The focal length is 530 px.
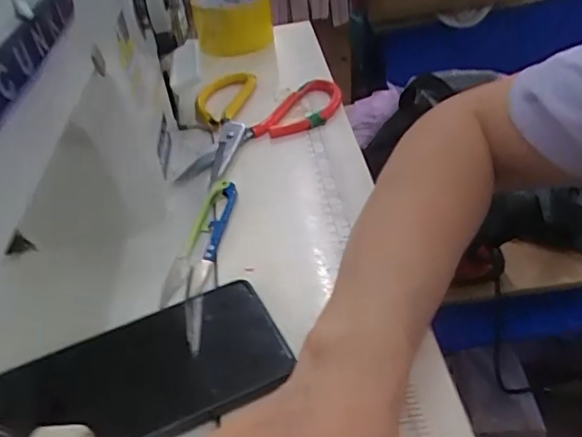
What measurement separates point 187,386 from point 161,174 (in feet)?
0.606

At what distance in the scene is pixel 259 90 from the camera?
56.9 centimetres

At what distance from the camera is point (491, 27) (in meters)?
1.409

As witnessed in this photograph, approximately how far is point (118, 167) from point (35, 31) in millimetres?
157

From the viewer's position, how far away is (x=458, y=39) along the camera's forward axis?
52.15 inches

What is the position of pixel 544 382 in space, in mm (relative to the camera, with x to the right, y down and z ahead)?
(390, 253, 839)

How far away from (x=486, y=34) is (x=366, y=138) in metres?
0.796

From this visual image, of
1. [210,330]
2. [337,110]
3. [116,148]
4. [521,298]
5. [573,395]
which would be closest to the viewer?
[210,330]

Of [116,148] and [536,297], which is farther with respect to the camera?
[536,297]

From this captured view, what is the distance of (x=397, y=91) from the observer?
88.7cm

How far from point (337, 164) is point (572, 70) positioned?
7.12 inches

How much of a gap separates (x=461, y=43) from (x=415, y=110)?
716 millimetres

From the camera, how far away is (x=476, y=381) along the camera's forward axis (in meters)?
0.710

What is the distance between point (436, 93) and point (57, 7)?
631mm

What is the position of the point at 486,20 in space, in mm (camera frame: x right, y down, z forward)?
(503, -511, 1394)

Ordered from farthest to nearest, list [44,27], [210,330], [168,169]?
[168,169], [210,330], [44,27]

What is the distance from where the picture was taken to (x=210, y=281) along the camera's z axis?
35.8 centimetres

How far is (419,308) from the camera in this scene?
0.292m

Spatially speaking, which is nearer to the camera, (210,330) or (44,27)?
(44,27)

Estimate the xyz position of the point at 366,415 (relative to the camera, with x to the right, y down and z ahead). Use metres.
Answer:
(0.032, 0.083, 0.225)

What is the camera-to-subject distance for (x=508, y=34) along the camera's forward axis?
144.2cm

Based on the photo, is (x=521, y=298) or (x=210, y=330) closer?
(x=210, y=330)

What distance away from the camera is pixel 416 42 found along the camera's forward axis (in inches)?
46.46
